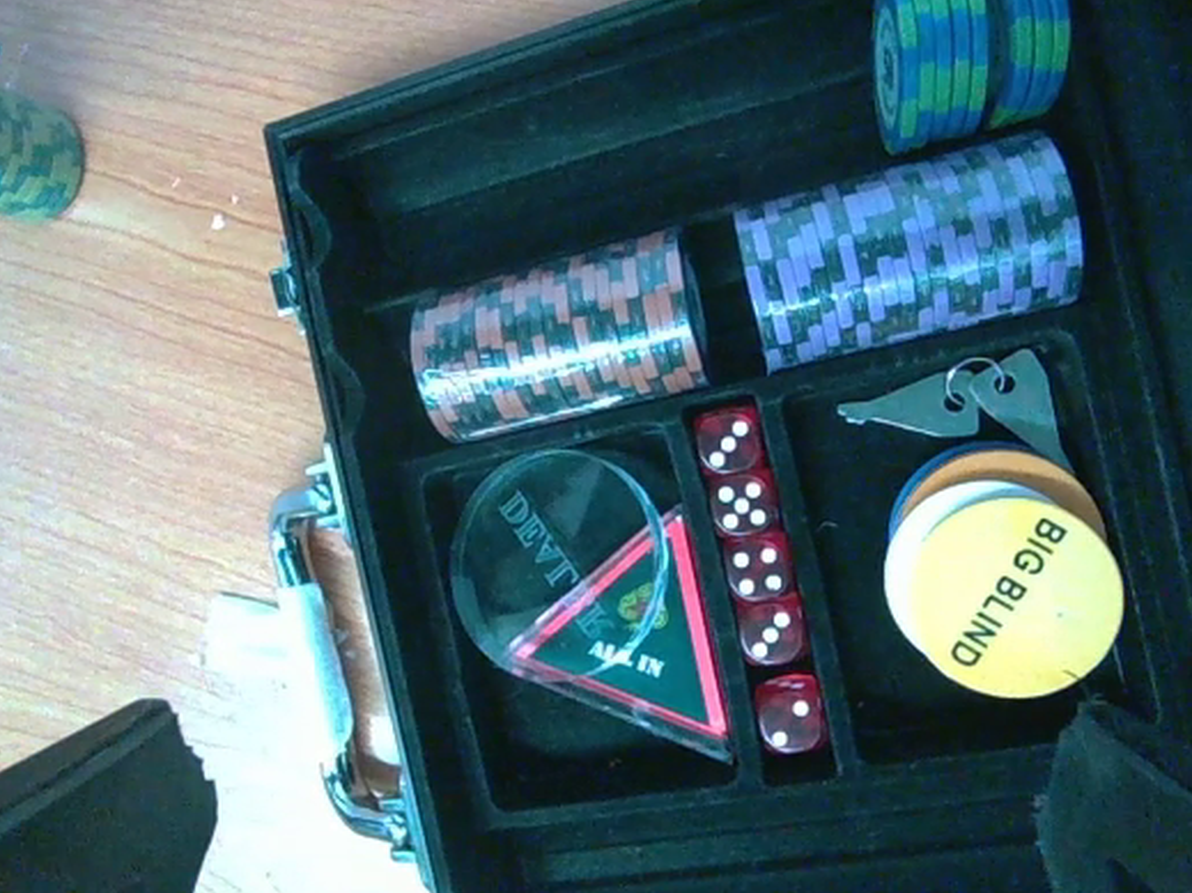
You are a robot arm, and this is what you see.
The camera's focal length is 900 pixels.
> Before I pick it up, is the yellow disc located at x=1018, y=591 wider than 8 cm? Return JSON.
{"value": false}
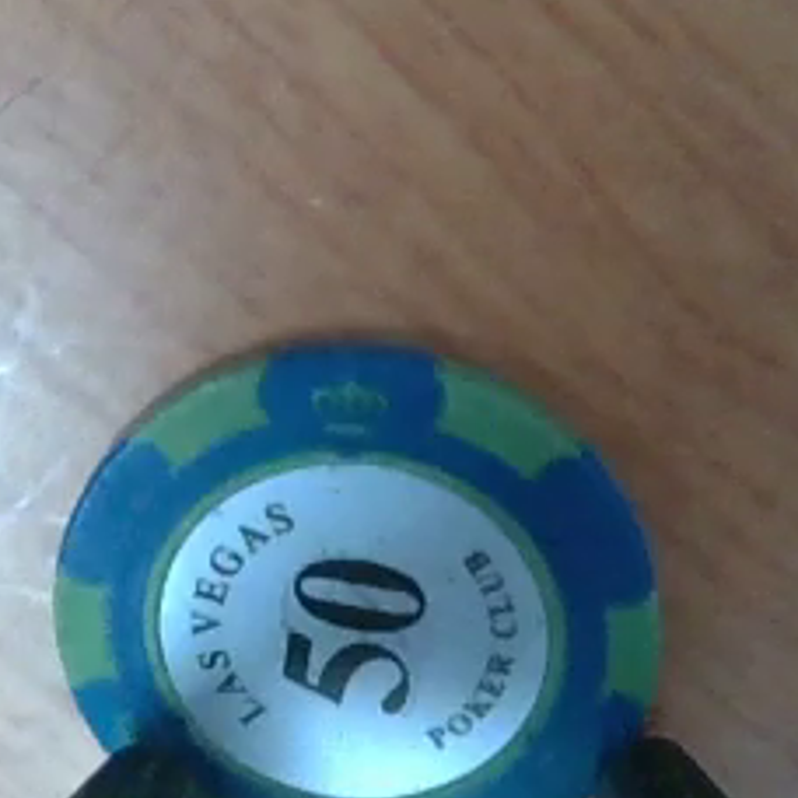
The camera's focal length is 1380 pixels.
> Before I pick it up, is the blue chip wider than 5 cm? Return JSON.
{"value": false}
